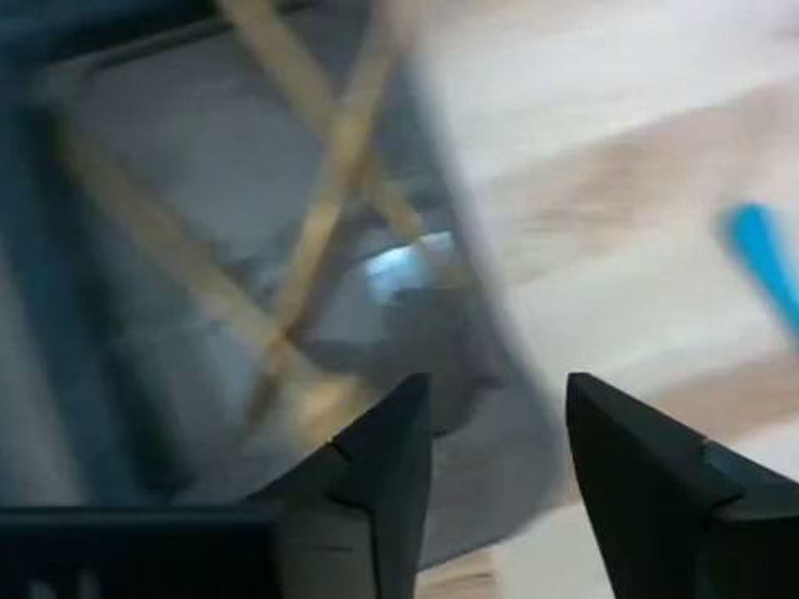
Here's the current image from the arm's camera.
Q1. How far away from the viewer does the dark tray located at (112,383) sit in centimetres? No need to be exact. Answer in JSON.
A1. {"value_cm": 19}

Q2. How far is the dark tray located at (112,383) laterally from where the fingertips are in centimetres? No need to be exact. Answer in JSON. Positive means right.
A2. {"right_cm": -13}

